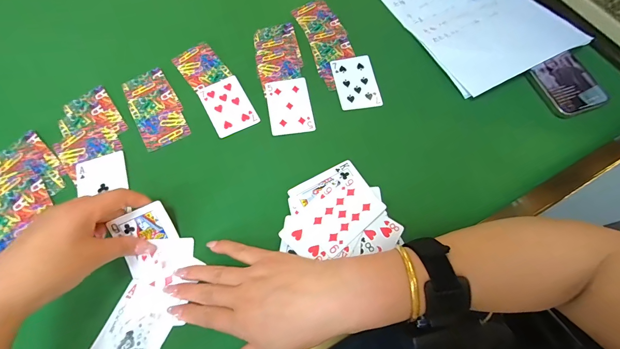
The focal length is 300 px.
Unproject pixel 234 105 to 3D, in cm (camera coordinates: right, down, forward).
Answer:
(-10.3, -9.4, 41.2)

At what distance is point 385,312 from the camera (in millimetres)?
242

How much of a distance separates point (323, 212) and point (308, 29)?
0.968 feet

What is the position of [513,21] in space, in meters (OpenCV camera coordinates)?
(0.315, -0.237, 0.469)

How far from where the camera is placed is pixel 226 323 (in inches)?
10.71

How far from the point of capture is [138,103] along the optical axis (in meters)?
0.411

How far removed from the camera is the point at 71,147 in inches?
15.11

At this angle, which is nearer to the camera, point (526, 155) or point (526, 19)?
point (526, 155)

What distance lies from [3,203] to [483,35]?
672mm

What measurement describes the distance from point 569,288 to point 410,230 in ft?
0.786

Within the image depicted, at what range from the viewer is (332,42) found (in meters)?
0.456

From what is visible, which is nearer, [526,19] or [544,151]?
[544,151]

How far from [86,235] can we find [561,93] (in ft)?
1.931

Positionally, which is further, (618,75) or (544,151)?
(618,75)

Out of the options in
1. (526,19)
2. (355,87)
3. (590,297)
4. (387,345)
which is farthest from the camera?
(526,19)

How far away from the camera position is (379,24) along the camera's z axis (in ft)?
1.673

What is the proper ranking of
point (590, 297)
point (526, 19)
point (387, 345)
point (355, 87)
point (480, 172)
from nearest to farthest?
point (590, 297)
point (387, 345)
point (480, 172)
point (355, 87)
point (526, 19)

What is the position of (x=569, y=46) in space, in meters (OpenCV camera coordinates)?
(0.381, -0.188, 0.444)

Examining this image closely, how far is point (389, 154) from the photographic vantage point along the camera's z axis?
479 millimetres

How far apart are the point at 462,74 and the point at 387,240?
0.264 meters

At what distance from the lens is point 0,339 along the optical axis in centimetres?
21.3

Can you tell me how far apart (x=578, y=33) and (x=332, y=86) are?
377 mm

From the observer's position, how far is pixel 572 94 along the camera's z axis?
0.410 metres
